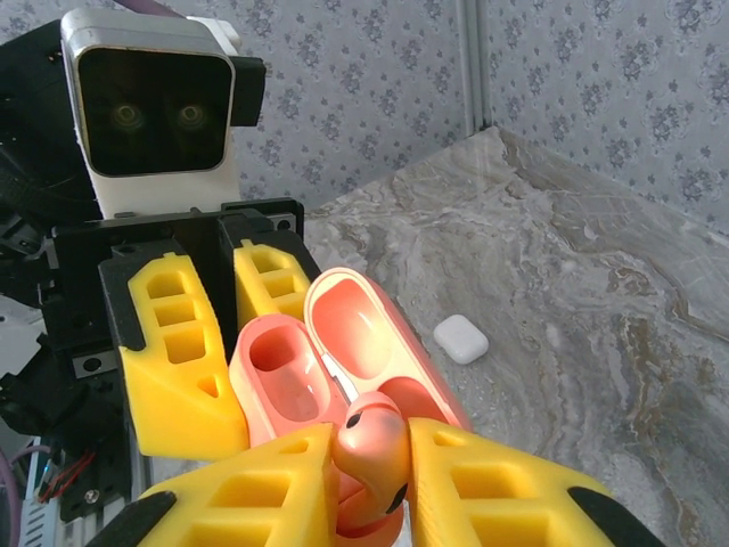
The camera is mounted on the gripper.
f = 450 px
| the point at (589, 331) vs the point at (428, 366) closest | The point at (428, 366) |
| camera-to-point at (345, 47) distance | 72.0 cm |
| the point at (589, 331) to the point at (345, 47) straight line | 56.5 cm |
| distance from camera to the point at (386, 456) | 7.9 cm |
